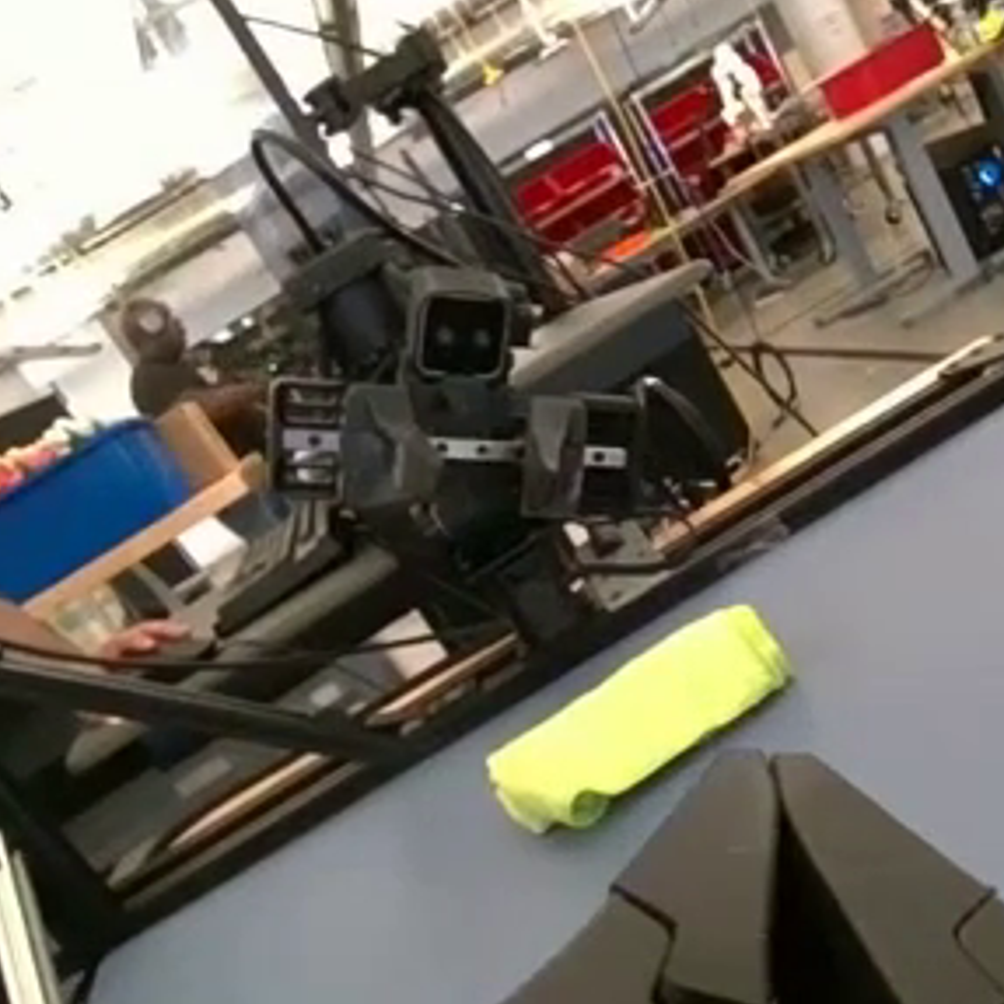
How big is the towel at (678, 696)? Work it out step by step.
Physical size: about 15.9 cm
Endpoints: (509, 811), (773, 633)
Size in the image = sqrt((773 - 509)^2 + (811 - 633)^2) = 318 px
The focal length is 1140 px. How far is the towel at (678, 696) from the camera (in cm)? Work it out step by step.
Depth = focal length * physical size / size in the image = 1140 * 15.9 / 318 = 57.0 cm
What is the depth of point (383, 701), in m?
0.865
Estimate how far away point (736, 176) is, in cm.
448.1
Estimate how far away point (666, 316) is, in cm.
138.1
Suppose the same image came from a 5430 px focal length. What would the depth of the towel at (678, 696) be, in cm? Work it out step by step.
Depth = focal length * physical size / size in the image = 5430 * 15.9 / 318 = 271.5 cm
